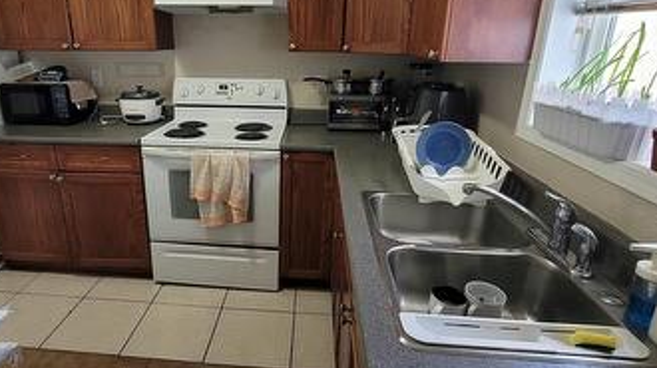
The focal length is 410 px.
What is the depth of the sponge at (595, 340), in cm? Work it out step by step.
Edges: (567, 335), (617, 344)
True span ≈ 9.4 cm
Span in the image = √((617 - 567)² + (344 - 335)²) = 51 px
Distance = focal length · true span / span in the image = 410 · 9.4 / 51 = 75.6 cm
